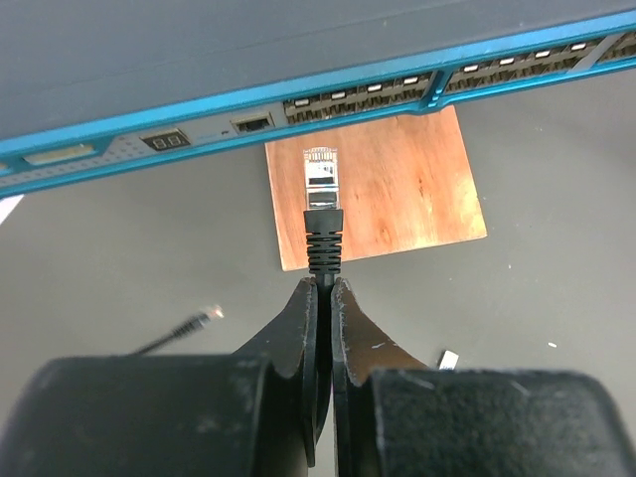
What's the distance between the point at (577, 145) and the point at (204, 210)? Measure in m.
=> 0.435 meters.
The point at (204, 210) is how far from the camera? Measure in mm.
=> 434 millimeters.
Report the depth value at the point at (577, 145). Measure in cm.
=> 44.5 centimeters.
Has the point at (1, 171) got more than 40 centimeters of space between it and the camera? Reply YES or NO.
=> NO.
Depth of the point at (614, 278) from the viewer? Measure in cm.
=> 41.5 centimeters.
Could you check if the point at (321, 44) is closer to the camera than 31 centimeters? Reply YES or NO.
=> YES.
